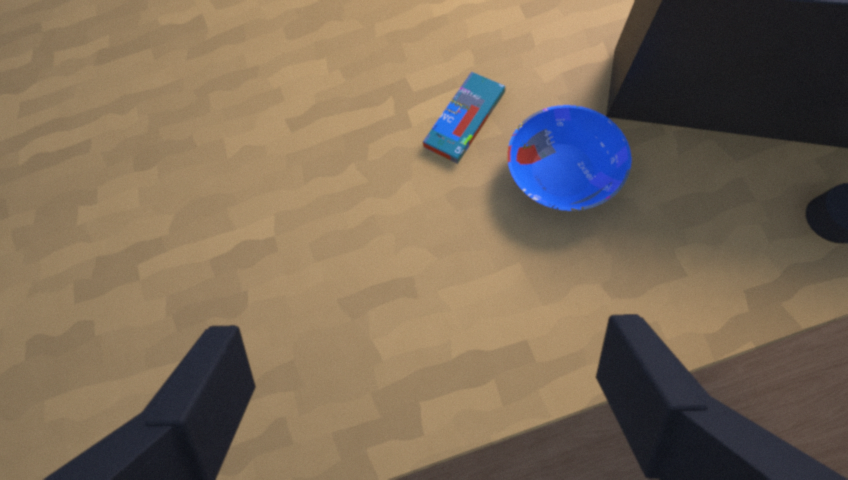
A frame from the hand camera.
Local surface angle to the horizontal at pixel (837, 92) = 90°
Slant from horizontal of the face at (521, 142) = 52°
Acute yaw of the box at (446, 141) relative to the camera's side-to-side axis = 58°
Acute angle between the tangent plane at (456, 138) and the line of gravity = 90°
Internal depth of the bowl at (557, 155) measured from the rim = 0.024 m
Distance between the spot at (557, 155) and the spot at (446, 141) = 0.096 m
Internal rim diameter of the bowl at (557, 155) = 0.090 m
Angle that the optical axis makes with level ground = 70°
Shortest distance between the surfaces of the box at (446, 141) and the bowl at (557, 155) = 0.038 m
